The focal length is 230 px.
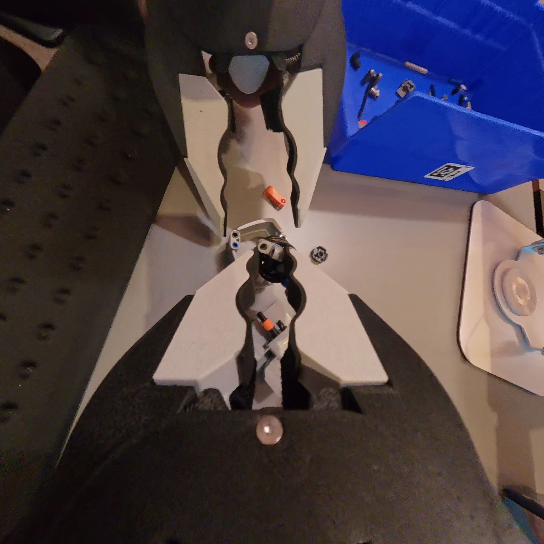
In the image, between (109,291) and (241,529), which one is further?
(109,291)

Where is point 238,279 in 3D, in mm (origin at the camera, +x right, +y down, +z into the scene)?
(-15, 3, 103)

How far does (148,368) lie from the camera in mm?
65

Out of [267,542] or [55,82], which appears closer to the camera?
[267,542]

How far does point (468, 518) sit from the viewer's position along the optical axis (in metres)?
0.038

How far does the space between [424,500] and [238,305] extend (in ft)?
0.228

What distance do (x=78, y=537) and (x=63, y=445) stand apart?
156mm

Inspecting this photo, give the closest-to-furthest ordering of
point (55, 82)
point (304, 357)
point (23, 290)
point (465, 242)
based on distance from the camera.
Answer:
point (304, 357) → point (23, 290) → point (55, 82) → point (465, 242)

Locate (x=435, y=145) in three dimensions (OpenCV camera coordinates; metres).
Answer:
(0.148, -0.115, 0.206)

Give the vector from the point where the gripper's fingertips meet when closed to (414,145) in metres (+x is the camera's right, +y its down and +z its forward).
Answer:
(0.128, -0.100, 0.054)

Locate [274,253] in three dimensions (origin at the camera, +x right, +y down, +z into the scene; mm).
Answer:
(1, -11, 139)

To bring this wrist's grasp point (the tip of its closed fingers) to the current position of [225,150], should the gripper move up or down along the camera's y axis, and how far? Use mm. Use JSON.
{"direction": "up", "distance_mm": 100}

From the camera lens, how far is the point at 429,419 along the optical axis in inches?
2.16

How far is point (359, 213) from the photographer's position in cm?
25.0

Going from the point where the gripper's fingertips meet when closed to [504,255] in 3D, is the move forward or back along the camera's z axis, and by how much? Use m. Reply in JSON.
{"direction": "forward", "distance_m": 0.156}

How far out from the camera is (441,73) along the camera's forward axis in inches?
13.25

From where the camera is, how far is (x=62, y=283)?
0.141 m

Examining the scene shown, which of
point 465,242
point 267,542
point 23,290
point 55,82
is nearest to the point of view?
point 267,542

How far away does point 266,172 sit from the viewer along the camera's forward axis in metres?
0.224

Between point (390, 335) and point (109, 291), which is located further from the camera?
point (109, 291)

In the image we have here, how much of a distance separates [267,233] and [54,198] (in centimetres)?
15.0

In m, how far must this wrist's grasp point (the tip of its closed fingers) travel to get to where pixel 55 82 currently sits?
0.195

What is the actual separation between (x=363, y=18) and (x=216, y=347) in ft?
1.310

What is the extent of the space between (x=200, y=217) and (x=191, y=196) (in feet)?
0.064

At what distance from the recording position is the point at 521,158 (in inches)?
9.15

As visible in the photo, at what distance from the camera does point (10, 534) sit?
0.385 feet

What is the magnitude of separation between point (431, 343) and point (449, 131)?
0.668ft
